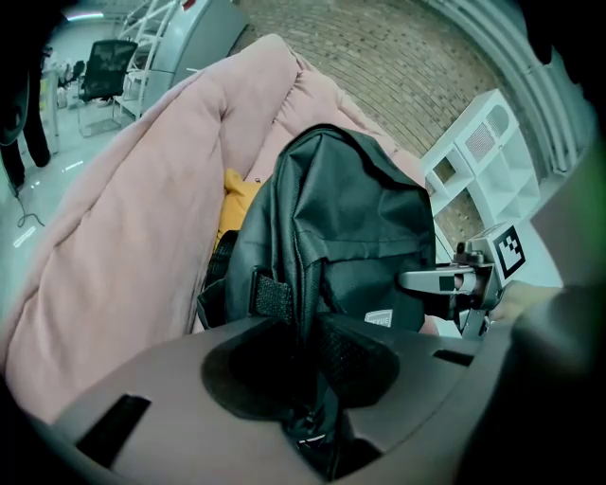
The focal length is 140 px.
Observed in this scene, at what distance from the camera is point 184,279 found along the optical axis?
0.384 ft

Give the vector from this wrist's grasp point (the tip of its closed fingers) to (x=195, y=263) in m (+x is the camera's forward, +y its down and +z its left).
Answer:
(0.030, -0.030, 0.129)

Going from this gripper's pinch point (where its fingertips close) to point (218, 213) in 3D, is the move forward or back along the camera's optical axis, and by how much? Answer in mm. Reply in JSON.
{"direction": "forward", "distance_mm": 81}

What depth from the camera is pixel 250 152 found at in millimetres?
243

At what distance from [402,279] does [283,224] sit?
15.9 centimetres

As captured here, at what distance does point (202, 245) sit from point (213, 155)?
0.124m

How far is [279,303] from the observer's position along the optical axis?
90 mm

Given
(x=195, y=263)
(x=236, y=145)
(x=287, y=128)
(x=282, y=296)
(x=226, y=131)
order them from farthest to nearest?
(x=287, y=128), (x=236, y=145), (x=226, y=131), (x=195, y=263), (x=282, y=296)

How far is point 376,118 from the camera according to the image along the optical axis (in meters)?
0.821

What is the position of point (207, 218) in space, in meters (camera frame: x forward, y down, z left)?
(0.161, -0.032, 0.120)

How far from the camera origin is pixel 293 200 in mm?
106

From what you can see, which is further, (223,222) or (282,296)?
(223,222)

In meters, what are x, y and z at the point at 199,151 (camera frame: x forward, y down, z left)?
(0.135, -0.114, 0.127)

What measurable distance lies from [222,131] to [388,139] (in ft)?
1.492

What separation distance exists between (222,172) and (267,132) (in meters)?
0.157

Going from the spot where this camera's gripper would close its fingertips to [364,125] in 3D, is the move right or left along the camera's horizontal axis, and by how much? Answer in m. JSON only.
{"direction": "right", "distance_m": 0.158}

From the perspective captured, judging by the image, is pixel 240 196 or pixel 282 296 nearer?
pixel 282 296

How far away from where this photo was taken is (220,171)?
18.4 centimetres

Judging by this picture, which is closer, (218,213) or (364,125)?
(218,213)

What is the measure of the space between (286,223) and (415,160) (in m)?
0.572

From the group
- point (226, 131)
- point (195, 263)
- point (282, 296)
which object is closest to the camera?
point (282, 296)

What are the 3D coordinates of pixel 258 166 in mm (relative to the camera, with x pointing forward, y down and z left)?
(281, -169, 96)

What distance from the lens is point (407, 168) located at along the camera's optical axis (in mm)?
376

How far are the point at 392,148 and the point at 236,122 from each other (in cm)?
45.4

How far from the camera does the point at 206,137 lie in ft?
0.468

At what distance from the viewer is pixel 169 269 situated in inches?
3.72

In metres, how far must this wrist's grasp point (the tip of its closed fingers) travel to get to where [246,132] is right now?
0.292
